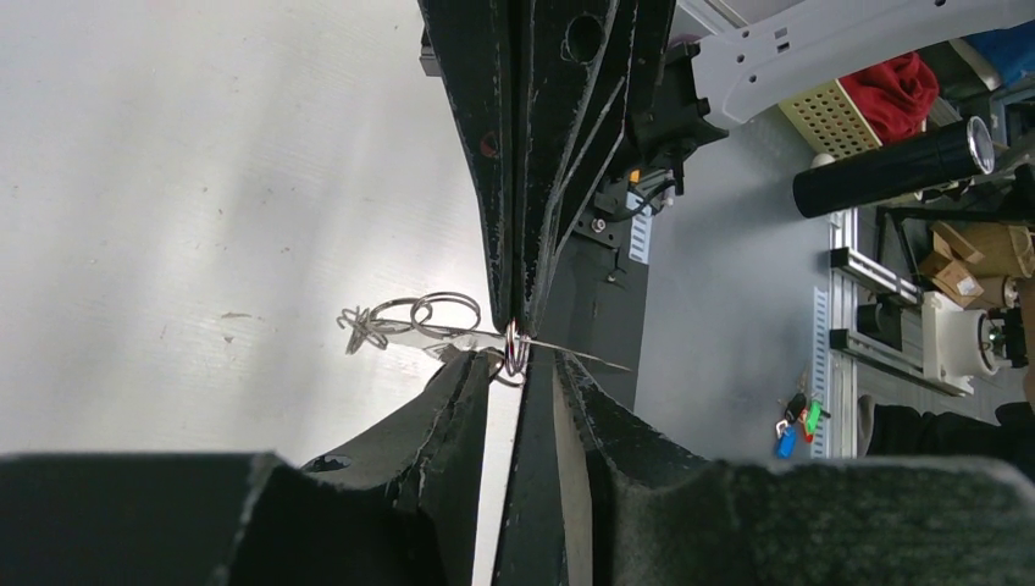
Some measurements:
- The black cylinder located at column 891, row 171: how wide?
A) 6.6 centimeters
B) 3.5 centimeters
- A) 6.6 centimeters
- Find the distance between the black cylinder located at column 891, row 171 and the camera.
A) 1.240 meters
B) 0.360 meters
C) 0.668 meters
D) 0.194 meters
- C) 0.668 meters
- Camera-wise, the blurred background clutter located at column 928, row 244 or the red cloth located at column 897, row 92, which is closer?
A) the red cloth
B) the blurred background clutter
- A) the red cloth
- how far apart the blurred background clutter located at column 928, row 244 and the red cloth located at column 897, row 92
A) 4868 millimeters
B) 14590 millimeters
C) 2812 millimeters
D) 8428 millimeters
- C) 2812 millimeters
